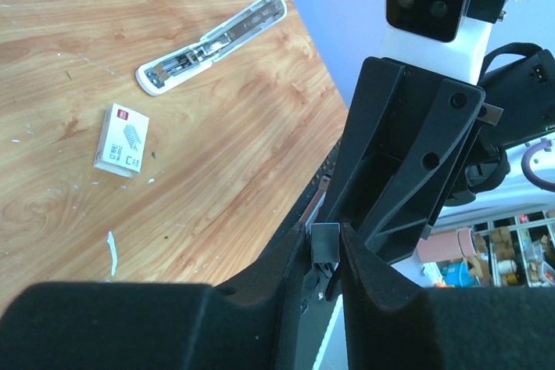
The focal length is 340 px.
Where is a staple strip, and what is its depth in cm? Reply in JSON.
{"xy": [324, 242], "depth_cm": 13.7}
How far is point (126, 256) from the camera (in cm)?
26.7
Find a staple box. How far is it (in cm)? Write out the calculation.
Position in the image: (121, 139)
Opposite edges: (115, 174), (131, 109)
Size in pixels = √((131 − 115)² + (174 − 109)²) = 67 px
Real size ≈ 5.7 cm
Depth = focal length × real size / size in pixels = 340 × 5.7 / 67 = 28.9 cm
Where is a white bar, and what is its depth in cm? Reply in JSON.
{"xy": [213, 45], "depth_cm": 36.3}
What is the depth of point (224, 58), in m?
0.432
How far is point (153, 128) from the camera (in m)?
0.319
